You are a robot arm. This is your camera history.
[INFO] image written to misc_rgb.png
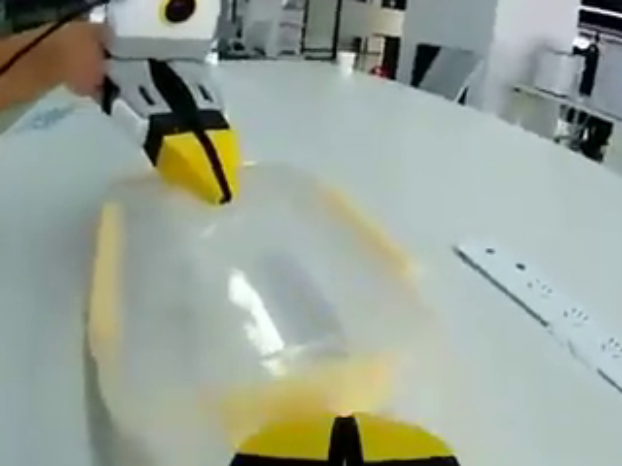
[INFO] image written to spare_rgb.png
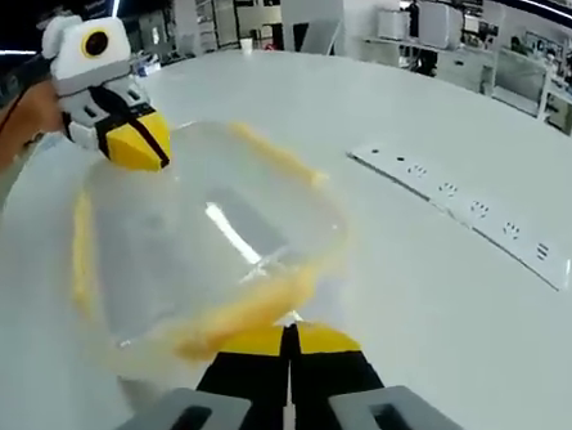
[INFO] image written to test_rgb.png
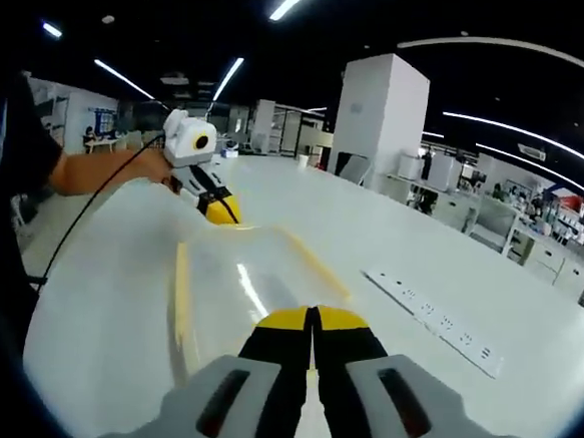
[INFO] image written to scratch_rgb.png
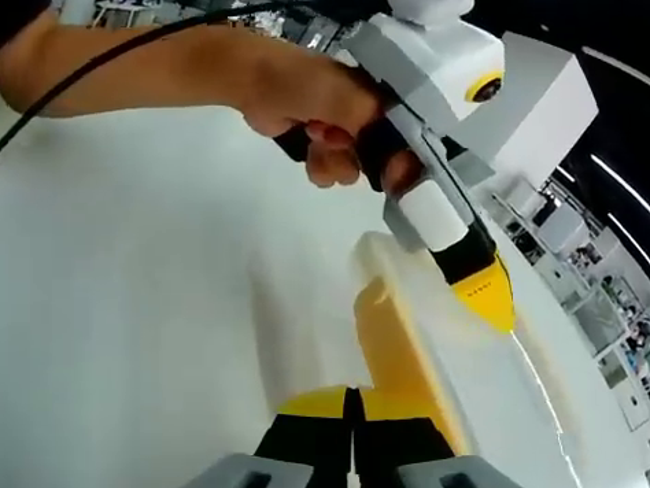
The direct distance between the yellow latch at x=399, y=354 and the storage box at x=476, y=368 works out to 7.6 in.
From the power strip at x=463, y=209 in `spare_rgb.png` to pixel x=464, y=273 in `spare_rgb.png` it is 3.3 in.
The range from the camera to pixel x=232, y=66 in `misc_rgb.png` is 57.0 in.
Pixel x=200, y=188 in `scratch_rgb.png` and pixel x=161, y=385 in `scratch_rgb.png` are 7.2 in apart.
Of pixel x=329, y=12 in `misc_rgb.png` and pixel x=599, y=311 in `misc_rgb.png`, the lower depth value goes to pixel x=599, y=311 in `misc_rgb.png`.
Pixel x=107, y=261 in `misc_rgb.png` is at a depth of 7.0 in.
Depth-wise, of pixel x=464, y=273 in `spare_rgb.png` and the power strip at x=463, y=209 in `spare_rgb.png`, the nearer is pixel x=464, y=273 in `spare_rgb.png`.
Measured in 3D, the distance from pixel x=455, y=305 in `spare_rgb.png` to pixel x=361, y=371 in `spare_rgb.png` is 5.4 in.
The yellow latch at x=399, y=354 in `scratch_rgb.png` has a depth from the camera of 4.5 in.
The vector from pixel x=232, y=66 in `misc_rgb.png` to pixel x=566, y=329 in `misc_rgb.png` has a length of 57.6 in.
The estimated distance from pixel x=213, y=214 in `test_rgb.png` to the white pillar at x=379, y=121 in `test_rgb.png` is 116.1 in.
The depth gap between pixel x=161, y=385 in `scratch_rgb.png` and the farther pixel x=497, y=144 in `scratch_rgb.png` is 89.4 in.
